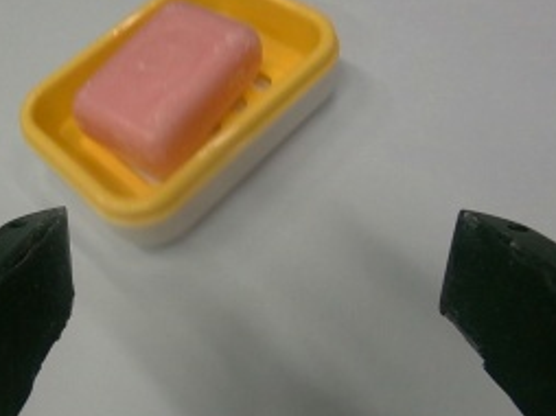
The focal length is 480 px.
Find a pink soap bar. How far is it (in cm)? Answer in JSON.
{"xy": [154, 101], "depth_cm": 19.0}
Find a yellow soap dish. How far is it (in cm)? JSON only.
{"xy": [149, 209], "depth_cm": 17.5}
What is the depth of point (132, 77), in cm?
19.9
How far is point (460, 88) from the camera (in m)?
0.222
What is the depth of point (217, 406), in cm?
17.2
